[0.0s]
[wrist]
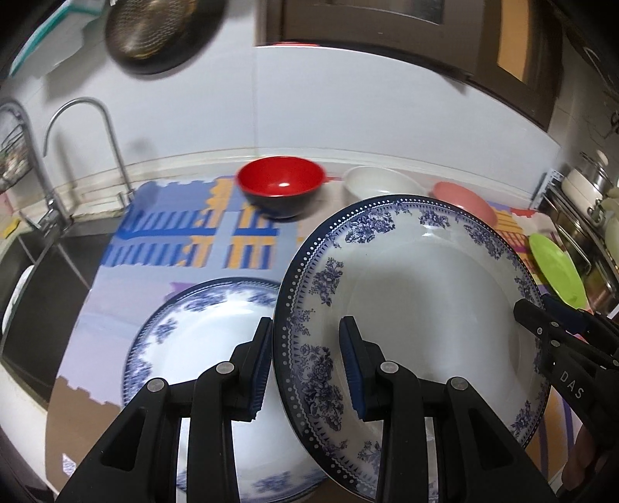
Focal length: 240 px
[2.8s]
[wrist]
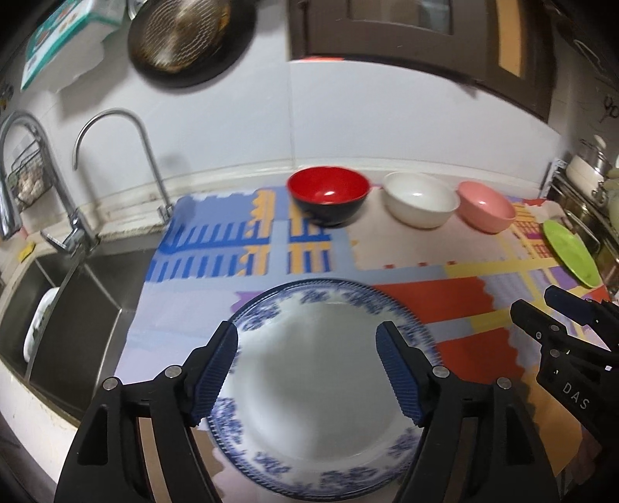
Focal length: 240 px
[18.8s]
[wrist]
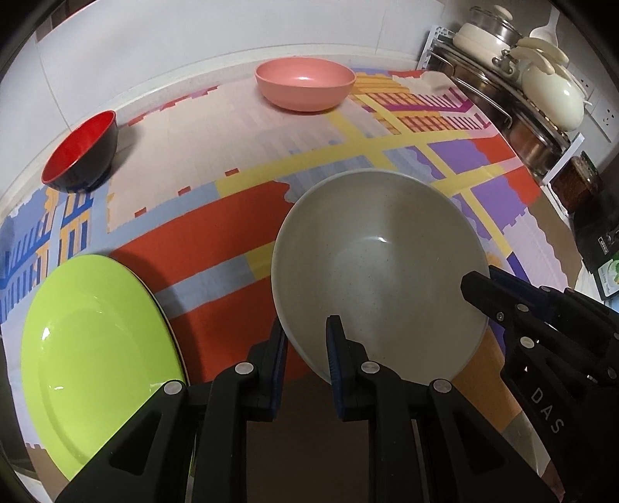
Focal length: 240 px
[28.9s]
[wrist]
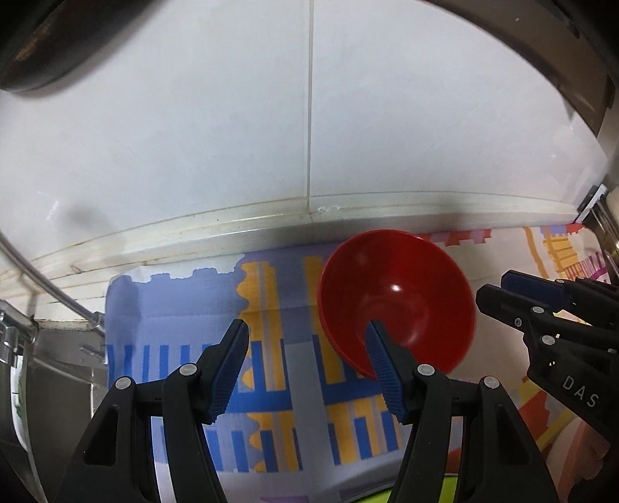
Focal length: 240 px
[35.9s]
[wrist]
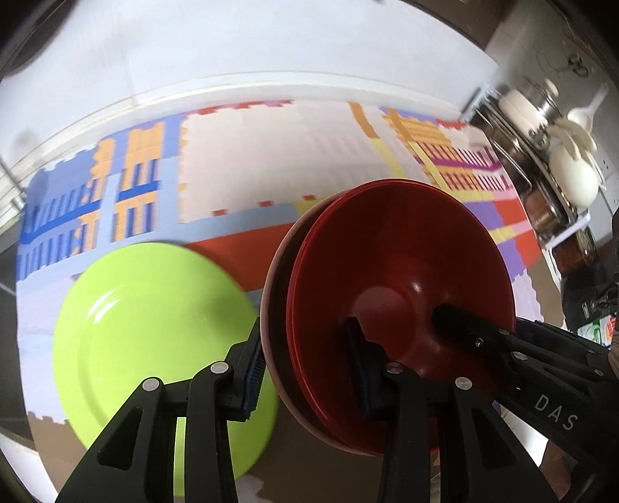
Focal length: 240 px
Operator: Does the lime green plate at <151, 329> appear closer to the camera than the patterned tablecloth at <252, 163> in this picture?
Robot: Yes.
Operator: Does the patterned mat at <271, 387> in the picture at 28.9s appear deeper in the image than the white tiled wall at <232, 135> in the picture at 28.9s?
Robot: Yes.
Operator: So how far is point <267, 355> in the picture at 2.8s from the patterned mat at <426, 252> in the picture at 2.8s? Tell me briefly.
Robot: It's about 24.8 cm.
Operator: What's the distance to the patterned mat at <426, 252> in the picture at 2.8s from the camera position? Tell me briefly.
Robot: It's roughly 30.5 cm from the lens.
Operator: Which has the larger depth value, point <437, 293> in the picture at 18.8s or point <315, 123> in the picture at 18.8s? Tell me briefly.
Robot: Point <315, 123> in the picture at 18.8s is further.
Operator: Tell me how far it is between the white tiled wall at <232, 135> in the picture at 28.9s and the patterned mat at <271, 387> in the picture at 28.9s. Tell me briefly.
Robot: Looks like 19.2 cm.
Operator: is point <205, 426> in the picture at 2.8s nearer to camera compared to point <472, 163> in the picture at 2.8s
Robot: Yes.
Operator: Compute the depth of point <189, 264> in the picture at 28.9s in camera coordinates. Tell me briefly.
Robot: About 21.5 cm.
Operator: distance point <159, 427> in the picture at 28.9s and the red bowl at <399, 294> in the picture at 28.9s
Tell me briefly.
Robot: Just about 24.9 cm.
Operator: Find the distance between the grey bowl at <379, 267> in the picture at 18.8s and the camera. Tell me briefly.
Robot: Roughly 16.1 cm.
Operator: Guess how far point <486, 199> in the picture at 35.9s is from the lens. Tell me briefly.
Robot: About 34.5 cm from the camera.
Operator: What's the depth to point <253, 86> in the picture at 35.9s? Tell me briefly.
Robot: It's about 27.9 cm away.
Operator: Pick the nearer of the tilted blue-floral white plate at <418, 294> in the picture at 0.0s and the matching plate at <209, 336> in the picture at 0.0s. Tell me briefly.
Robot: Pretty sure it's the tilted blue-floral white plate.
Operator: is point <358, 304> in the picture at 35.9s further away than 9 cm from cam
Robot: Yes.
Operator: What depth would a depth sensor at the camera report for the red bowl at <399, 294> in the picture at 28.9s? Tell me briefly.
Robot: Approximately 19.8 cm.
